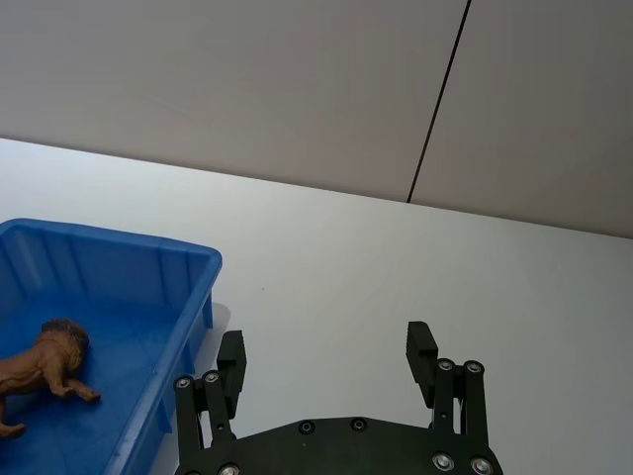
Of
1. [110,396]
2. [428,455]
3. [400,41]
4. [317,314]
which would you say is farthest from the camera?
[400,41]

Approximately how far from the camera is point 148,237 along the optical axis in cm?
31.6

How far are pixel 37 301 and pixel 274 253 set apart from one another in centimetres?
22.3

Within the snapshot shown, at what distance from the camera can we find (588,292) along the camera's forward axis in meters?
0.456

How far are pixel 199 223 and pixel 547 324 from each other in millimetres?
398

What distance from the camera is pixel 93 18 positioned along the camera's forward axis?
1.498 feet

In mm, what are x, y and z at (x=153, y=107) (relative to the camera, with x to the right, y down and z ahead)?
(-214, -174, 516)

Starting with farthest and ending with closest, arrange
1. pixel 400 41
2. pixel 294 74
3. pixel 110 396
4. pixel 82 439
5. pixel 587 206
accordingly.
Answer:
pixel 587 206 → pixel 294 74 → pixel 400 41 → pixel 110 396 → pixel 82 439

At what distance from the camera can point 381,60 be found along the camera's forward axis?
457mm

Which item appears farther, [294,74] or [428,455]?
[294,74]

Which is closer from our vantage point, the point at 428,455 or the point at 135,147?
the point at 428,455

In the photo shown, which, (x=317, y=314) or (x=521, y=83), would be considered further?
(x=521, y=83)

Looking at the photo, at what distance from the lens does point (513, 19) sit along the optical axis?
0.422 metres

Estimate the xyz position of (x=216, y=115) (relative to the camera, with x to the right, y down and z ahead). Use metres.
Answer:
(-0.131, -0.163, 0.515)

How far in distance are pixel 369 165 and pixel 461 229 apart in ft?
0.495

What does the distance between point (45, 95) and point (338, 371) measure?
52.3 cm

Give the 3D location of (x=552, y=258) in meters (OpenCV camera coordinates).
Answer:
(0.306, 0.027, 0.498)

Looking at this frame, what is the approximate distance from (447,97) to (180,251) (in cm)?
36.5

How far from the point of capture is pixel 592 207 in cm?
54.7

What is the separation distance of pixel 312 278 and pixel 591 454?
273 mm

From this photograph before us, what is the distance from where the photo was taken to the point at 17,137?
0.555 meters

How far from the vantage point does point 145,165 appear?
0.545 meters

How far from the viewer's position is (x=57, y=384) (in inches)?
9.99
